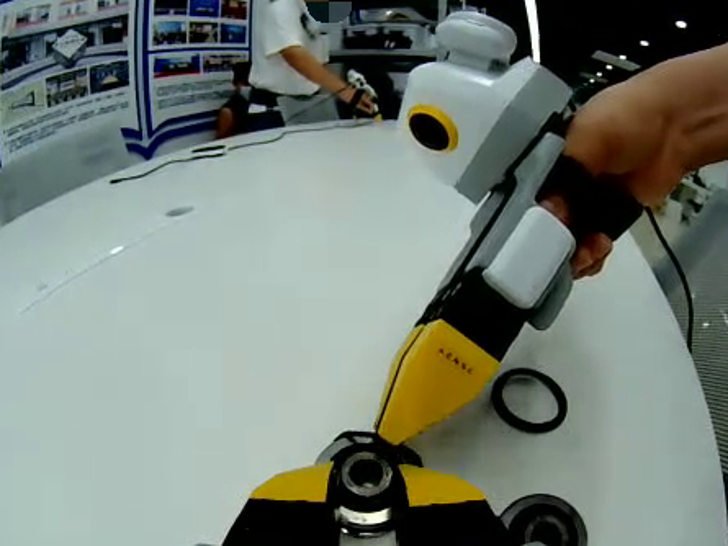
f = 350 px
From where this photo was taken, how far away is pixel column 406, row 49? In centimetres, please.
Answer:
Looks like 206.4cm.
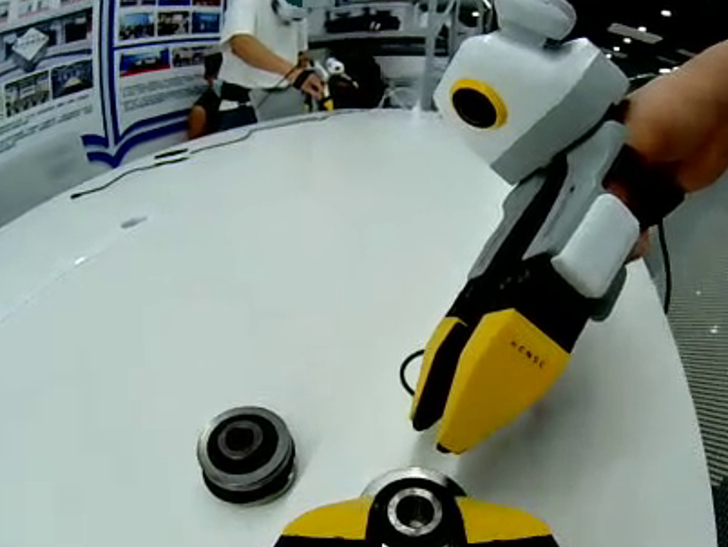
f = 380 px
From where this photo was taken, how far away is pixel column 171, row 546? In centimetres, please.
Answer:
Looks like 11.2cm.
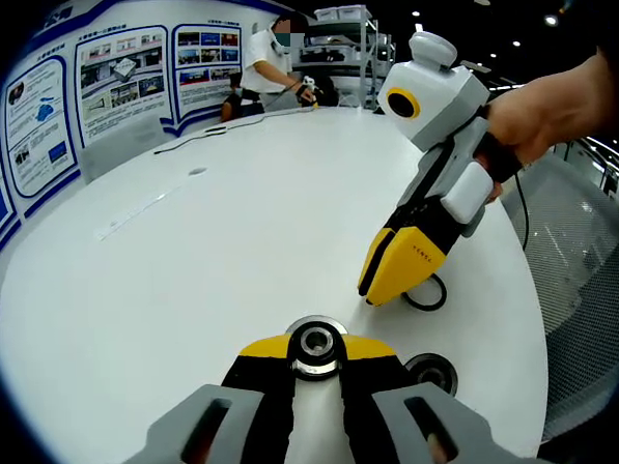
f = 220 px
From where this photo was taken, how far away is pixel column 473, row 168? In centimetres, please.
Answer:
Looks like 8.9cm.
